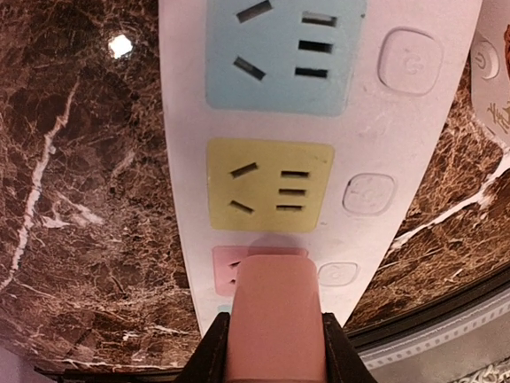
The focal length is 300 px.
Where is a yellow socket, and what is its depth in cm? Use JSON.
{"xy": [270, 184], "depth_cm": 8.3}
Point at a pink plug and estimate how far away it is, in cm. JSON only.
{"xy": [275, 314], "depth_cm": 7.6}
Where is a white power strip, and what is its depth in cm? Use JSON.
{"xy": [407, 136], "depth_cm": 7.5}
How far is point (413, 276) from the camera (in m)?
0.175
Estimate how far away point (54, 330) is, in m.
0.225
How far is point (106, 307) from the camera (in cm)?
18.6
